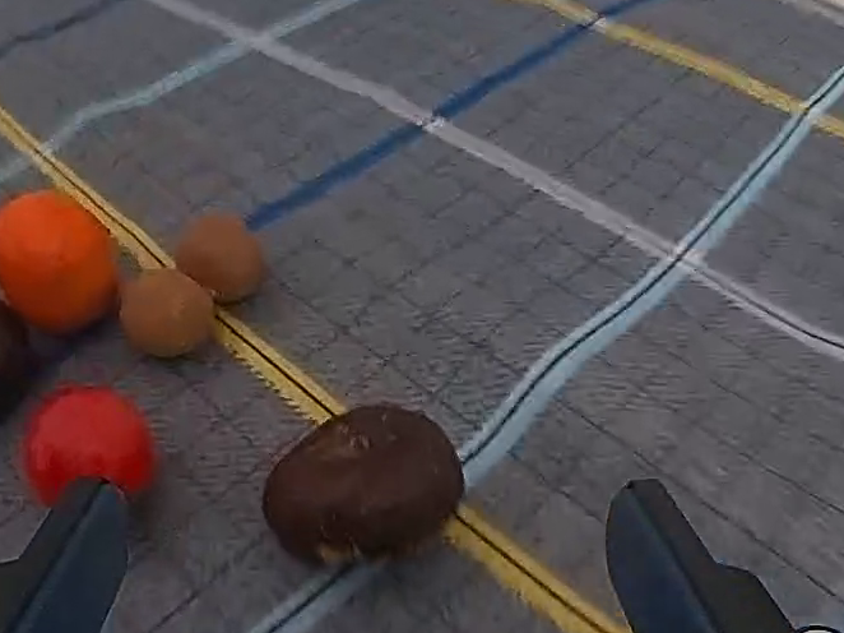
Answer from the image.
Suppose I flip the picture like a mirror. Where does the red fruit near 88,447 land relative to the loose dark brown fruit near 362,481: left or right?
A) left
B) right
B
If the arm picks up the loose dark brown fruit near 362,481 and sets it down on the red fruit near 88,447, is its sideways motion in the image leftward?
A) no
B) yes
B
